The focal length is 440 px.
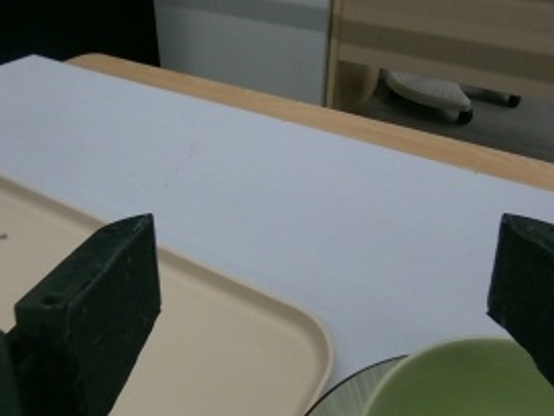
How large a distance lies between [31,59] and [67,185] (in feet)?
1.18

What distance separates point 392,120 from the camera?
1752mm

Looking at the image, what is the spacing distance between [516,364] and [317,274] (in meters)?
0.14

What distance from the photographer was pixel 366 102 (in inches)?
74.57

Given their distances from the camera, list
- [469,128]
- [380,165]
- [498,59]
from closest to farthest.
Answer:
[380,165] < [498,59] < [469,128]

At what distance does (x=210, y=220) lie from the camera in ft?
1.10

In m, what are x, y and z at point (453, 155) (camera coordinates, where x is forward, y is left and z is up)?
(0.445, -0.180, 0.054)

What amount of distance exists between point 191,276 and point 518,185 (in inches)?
11.39

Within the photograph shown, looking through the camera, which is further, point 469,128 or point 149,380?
point 469,128

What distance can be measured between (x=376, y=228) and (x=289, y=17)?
1.24 metres

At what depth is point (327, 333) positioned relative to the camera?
238 millimetres

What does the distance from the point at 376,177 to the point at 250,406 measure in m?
0.23

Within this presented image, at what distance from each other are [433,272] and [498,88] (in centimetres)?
117.7

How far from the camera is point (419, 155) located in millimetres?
445

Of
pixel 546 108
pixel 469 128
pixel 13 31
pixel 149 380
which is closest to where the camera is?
pixel 149 380

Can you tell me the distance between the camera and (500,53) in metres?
1.21

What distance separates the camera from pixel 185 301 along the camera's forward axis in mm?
269

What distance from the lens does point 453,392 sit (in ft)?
0.56

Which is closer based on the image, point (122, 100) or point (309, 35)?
point (122, 100)

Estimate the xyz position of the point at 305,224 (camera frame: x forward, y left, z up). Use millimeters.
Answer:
(333, -22, -12)

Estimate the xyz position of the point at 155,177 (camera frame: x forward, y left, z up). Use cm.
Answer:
(38.2, 10.4, 2.6)

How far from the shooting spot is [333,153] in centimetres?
42.1
